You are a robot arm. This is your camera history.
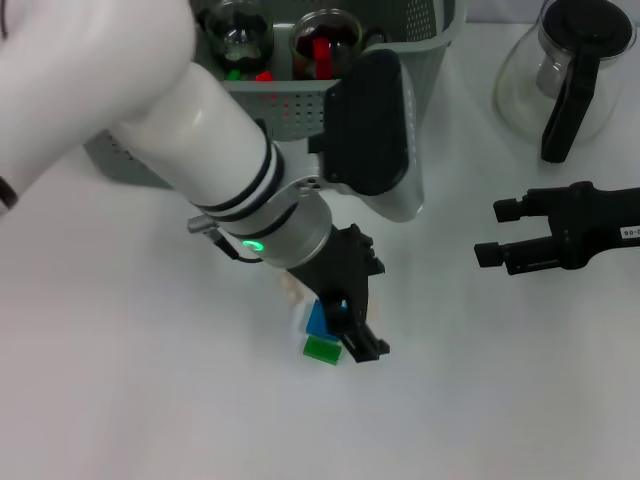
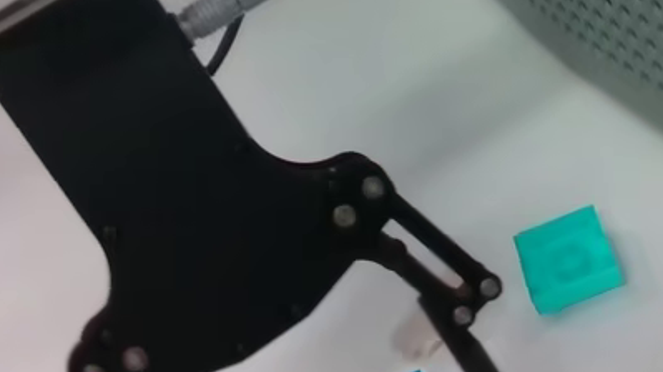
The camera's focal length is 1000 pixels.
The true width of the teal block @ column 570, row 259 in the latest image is 3.3 centimetres.
